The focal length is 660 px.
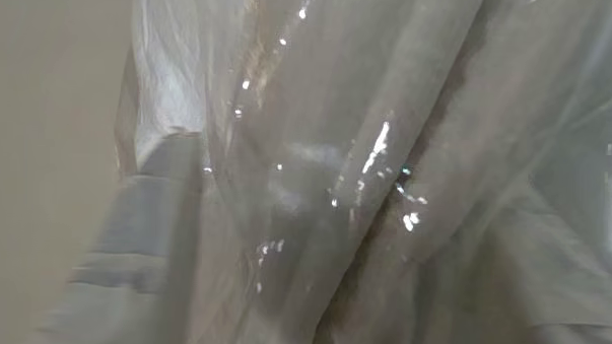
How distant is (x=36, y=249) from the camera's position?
0.975 ft

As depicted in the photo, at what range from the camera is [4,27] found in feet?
0.92

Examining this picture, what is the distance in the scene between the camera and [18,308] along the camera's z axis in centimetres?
31.2

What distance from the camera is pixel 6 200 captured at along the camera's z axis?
30.1cm

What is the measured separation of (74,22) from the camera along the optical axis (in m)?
0.26

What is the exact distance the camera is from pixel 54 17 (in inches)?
10.47

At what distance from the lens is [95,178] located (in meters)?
0.27
